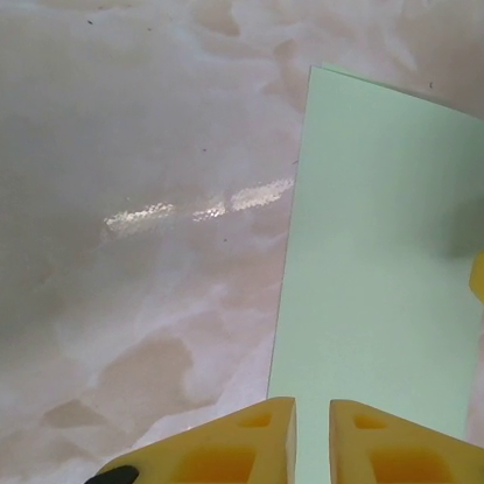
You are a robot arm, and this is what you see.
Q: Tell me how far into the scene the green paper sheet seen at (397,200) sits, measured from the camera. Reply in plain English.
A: It's 6.7 inches away.
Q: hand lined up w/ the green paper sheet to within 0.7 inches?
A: nope
